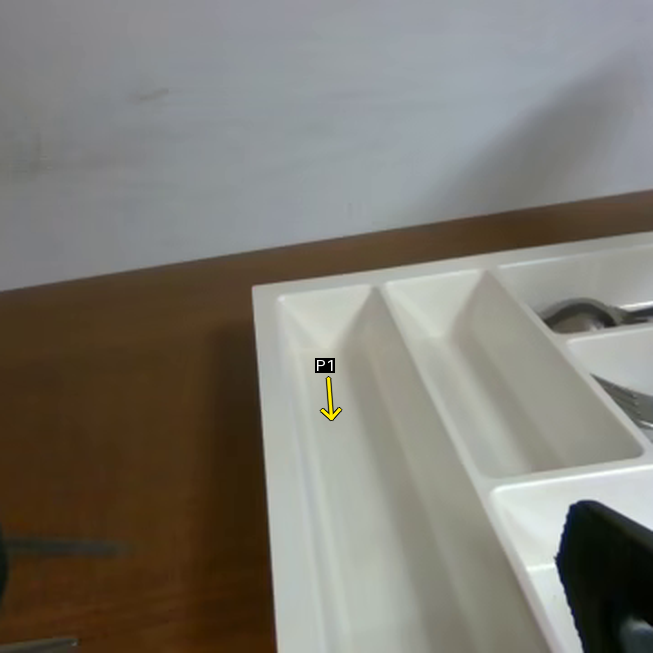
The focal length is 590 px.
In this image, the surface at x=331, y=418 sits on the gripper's right.
